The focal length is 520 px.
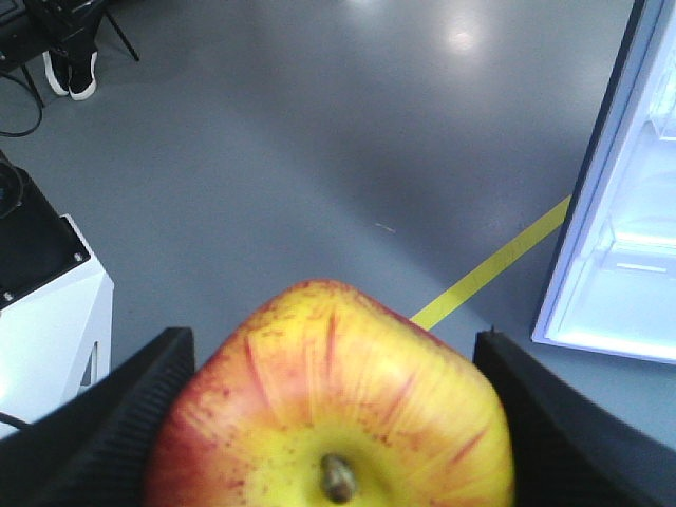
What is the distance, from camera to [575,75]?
6.628 ft

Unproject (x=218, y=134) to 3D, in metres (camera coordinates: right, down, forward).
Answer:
(-0.455, -0.384, 1.977)

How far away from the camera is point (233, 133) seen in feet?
6.473

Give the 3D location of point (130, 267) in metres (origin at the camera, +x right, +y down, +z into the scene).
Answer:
(-0.615, 0.094, 1.548)

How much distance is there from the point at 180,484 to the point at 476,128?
6.211ft

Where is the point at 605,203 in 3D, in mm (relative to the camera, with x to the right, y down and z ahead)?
(420, -52, 827)

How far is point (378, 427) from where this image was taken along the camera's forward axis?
0.283 ft

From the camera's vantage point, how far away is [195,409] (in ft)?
0.287

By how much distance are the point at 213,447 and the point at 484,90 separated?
2.101 m

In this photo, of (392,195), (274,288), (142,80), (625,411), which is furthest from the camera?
(142,80)

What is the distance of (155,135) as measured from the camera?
2.010 m

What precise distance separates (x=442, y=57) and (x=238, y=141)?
94.4cm

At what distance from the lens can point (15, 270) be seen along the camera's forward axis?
49.9 cm

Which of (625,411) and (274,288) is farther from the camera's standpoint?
(274,288)

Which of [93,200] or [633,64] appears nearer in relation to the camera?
[633,64]

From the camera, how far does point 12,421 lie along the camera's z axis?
0.441 m

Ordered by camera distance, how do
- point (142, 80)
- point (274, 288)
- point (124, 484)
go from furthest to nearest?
point (142, 80), point (274, 288), point (124, 484)

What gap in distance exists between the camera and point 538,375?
9.3 centimetres

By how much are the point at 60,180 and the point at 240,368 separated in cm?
204.3

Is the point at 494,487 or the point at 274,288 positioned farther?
the point at 274,288

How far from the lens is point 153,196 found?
1.761 metres

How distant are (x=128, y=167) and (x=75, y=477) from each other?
198.5 cm

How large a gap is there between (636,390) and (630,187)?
573 millimetres
